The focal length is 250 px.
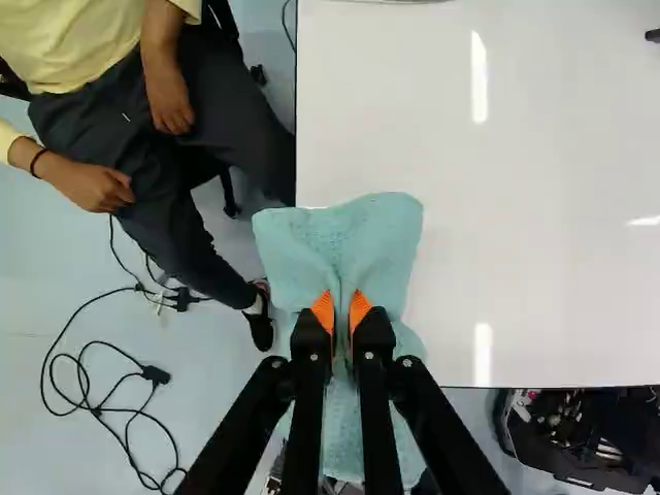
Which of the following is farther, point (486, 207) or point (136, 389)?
point (136, 389)

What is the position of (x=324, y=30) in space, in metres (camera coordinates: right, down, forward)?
(-0.020, -0.284, 0.302)

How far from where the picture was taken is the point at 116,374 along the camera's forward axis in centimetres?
114.0

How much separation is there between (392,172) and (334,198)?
74mm

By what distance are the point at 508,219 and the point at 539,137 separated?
0.104m

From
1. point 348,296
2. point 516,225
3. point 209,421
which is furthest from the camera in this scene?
point 209,421

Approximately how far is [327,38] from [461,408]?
1.261 m

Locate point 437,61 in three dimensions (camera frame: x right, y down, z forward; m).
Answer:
(0.118, -0.237, 0.293)

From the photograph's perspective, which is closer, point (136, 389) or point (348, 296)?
point (348, 296)

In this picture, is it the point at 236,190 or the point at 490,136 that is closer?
the point at 490,136

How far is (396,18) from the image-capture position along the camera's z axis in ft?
0.976

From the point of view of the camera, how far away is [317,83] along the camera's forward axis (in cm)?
30.0

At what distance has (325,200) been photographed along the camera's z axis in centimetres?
29.2

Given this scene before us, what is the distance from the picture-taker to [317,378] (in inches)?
4.53

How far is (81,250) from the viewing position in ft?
3.859

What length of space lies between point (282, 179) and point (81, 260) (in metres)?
1.328

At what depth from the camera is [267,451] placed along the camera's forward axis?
107.8cm

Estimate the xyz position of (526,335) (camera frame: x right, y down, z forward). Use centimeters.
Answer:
(21.0, 8.8, 27.4)

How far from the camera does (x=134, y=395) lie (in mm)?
1129

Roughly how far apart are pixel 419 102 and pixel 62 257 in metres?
1.737

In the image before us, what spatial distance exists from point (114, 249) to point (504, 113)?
1551mm

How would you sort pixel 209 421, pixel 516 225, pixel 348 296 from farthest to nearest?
pixel 209 421
pixel 516 225
pixel 348 296

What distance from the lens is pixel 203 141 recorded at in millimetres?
508
